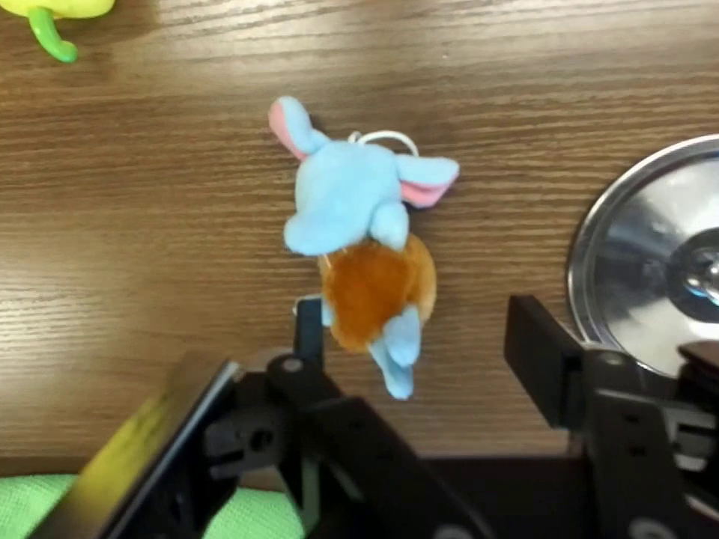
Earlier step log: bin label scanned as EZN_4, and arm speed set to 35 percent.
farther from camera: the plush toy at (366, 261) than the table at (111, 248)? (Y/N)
N
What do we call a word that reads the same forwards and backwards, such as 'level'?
A word that reads the same in both directions is called a palindrome.
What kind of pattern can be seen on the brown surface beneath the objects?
It has a wood-grain pattern of streaky lines.
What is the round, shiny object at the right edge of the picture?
A metal pot lid
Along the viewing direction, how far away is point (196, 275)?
237 millimetres
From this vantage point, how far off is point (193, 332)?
242 millimetres
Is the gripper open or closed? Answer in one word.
Open
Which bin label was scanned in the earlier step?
The scanned bin label was EZN_4.
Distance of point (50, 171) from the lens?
236 millimetres
